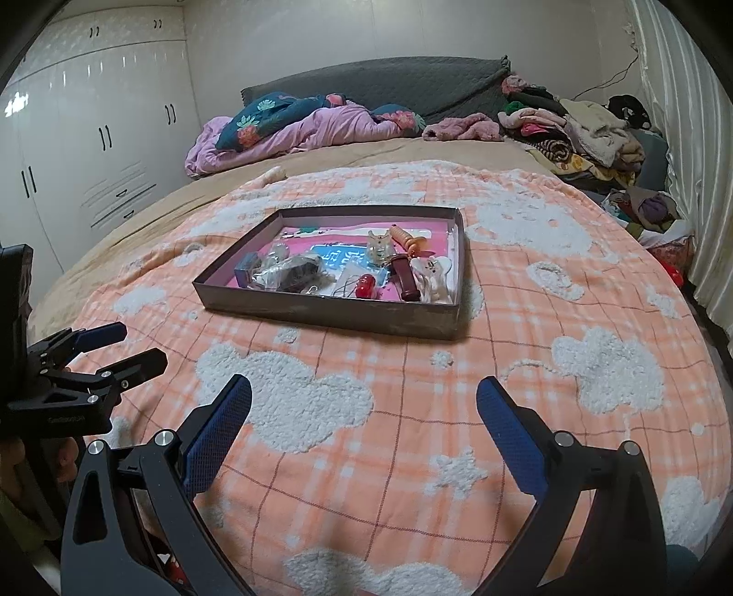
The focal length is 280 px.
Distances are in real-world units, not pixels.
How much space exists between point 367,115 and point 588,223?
1382 millimetres

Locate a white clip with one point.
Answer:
(433, 275)

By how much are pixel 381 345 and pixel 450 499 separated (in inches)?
5.66

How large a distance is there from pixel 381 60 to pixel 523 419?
237.0 centimetres

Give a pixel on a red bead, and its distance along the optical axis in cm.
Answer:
[365, 284], 28.0 cm

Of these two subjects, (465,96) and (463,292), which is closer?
(463,292)

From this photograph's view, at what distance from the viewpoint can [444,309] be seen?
8.61 inches

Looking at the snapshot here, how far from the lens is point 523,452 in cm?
6.9

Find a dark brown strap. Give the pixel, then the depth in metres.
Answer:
[406, 275], 0.266 metres

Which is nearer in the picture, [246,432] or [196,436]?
[196,436]

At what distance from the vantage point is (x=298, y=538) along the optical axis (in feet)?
0.424

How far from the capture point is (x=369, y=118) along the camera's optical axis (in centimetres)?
134.7

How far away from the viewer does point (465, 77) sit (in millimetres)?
1411

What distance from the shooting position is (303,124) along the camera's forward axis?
1336 millimetres

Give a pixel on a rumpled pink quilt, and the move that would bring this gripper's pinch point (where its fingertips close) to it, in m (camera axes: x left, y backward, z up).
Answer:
(321,129), offset (0.238, -1.201, 0.983)

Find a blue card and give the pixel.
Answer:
(341, 258)

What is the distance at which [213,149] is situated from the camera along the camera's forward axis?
1.346 m

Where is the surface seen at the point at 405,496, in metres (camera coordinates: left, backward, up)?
(-0.026, -0.145, -0.123)

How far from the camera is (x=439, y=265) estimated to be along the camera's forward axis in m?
0.265

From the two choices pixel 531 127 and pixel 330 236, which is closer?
pixel 330 236

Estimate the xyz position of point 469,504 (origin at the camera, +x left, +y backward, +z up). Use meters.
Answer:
(-0.066, -0.132, -0.127)

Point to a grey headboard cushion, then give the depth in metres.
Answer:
(390, 83), 1.573 metres

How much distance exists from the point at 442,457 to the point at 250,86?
9.506ft
